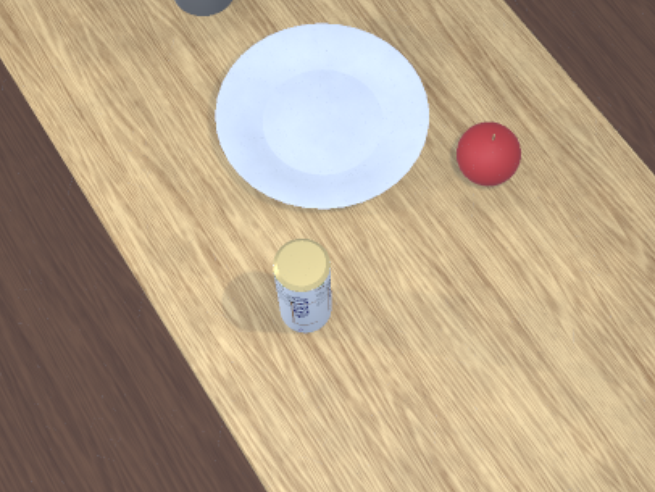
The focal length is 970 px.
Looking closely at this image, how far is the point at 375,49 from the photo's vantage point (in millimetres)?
1124

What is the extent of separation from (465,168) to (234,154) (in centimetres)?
25.3

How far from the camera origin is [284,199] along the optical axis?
104.7cm

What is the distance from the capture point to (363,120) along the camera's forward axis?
3.627 feet

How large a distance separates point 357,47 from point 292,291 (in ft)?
1.197

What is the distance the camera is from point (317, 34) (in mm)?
1132

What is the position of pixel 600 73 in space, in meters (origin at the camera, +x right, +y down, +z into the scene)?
(0.592, -0.374, 2.061)

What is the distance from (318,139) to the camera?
1.096 m

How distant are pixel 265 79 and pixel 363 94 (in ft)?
0.375

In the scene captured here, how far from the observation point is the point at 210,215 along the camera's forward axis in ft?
3.499

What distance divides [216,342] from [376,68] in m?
0.367

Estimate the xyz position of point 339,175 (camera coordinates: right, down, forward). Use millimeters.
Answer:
(13, -79, 1078)

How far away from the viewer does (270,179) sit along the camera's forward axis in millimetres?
1064

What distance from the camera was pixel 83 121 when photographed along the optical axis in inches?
43.78

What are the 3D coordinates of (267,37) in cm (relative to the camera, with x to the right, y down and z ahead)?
(-7.0, -24.1, 112.5)

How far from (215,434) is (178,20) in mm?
864

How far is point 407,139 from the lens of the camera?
3.550 feet
